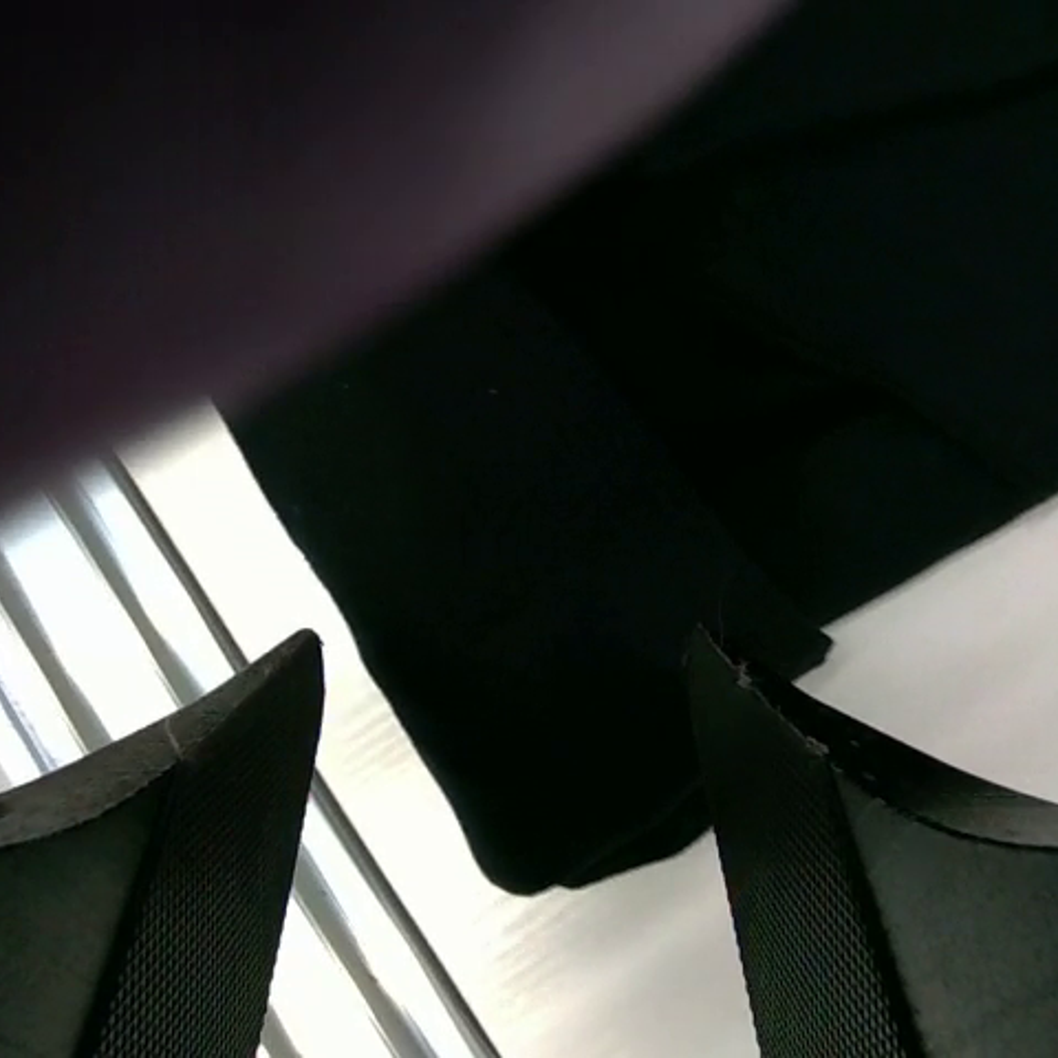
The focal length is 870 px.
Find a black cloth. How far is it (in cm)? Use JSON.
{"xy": [900, 285], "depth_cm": 21.1}
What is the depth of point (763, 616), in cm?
20.5
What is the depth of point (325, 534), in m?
0.216
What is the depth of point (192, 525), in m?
0.235
